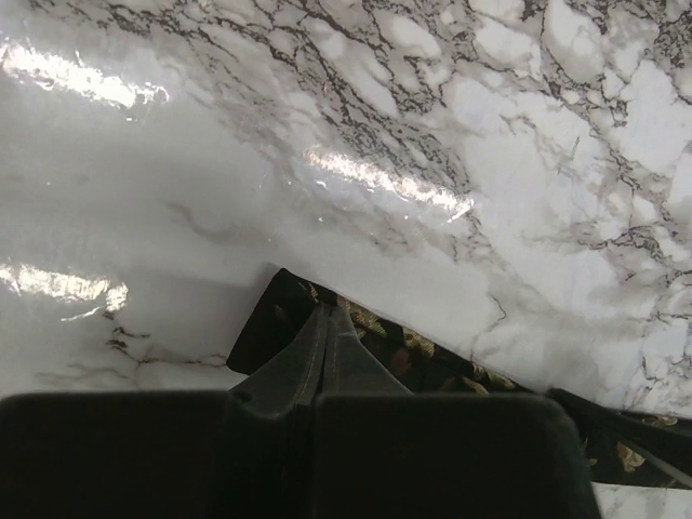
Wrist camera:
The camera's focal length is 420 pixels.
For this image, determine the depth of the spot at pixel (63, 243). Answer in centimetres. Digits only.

11.9

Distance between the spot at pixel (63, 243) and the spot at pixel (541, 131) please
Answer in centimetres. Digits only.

17.7

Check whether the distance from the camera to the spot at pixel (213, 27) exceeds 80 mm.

Yep

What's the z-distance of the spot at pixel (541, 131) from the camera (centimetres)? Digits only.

17.4

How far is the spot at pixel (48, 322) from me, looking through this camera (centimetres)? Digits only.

12.3

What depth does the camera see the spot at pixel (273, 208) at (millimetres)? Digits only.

140

